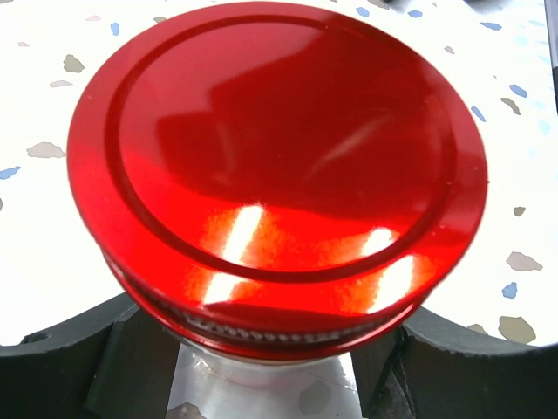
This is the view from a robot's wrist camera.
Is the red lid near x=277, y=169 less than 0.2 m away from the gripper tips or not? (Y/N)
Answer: Y.
